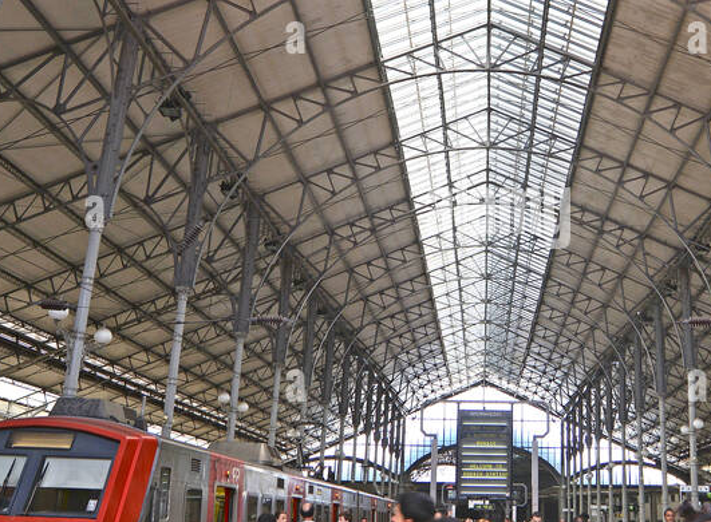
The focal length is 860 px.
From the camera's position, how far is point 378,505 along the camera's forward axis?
41495 millimetres

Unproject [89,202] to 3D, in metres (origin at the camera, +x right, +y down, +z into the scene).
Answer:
(-4.77, -1.06, 16.90)

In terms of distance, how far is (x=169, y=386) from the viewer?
20628 millimetres

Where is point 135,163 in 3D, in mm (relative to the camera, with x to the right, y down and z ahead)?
(-5760, -2614, 24685)

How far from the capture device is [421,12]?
81.1ft

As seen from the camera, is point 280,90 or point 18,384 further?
point 18,384

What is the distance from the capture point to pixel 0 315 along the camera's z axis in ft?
106

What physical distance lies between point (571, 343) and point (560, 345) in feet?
6.40

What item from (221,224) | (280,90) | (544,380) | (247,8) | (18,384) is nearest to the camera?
(247,8)

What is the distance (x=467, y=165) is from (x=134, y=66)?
59.4 ft

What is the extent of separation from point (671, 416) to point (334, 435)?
2666cm

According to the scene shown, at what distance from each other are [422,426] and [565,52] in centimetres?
5278

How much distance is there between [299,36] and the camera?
20459 millimetres

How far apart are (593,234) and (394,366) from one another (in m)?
28.8

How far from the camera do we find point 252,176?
27.7 m

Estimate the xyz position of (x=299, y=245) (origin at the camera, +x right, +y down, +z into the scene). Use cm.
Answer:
(-202, -59, 3460)

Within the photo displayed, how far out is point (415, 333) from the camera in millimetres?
55342

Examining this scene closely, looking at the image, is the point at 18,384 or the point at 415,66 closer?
the point at 415,66

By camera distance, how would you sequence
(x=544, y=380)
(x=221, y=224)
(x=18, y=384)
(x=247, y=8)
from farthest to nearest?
(x=544, y=380) → (x=18, y=384) → (x=221, y=224) → (x=247, y=8)

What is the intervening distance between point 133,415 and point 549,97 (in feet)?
62.5

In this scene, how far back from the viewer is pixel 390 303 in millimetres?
47886

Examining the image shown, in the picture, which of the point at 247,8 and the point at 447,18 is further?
the point at 447,18

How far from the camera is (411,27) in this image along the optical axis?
25.2 metres
